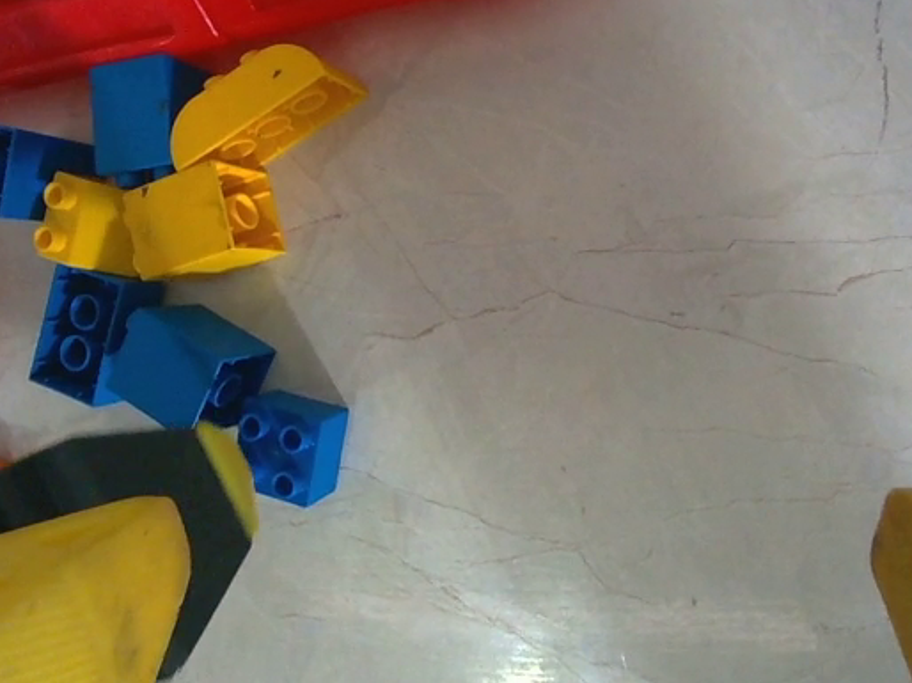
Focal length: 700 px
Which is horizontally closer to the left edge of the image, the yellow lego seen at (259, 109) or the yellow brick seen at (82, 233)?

The yellow brick.

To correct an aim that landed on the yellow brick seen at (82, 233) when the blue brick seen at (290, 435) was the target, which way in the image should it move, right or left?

Right.

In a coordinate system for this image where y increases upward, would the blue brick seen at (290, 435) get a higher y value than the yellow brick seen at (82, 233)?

No.

